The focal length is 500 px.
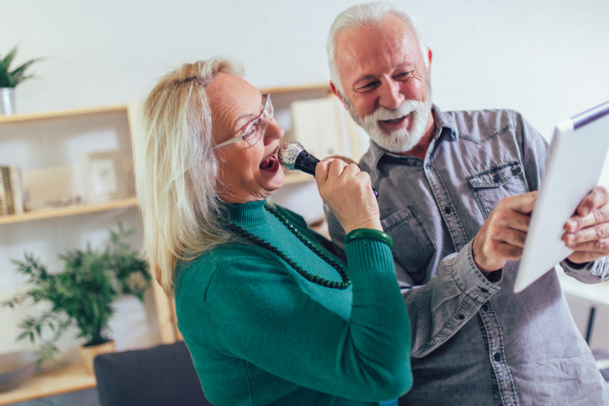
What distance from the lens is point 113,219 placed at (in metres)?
2.77

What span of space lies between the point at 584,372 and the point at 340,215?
0.70 metres

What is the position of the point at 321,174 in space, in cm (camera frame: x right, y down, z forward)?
(3, -6, 99)

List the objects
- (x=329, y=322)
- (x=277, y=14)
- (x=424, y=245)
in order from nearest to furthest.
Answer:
(x=329, y=322) < (x=424, y=245) < (x=277, y=14)

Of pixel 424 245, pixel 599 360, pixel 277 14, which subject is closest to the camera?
pixel 424 245

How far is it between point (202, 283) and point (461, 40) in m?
2.61

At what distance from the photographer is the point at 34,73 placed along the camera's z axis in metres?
2.64

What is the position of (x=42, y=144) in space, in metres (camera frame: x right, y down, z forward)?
(-1.41, -0.31, 2.69)

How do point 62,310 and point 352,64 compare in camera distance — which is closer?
point 352,64

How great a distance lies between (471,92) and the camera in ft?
9.81

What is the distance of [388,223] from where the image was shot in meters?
1.21

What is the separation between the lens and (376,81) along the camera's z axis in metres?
1.23

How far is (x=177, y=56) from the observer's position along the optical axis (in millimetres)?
2768

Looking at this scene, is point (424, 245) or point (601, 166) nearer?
point (601, 166)

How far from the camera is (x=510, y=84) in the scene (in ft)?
9.86

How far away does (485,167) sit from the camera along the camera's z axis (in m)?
1.22

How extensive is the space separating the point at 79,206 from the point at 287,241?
67.7 inches

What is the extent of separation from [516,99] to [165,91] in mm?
2559

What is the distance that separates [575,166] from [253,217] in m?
0.59

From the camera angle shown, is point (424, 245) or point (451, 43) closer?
point (424, 245)

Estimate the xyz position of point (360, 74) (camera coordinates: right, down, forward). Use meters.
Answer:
(0.14, -0.31, 1.23)

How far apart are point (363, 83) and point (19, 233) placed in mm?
2273

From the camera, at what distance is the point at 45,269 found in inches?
99.5
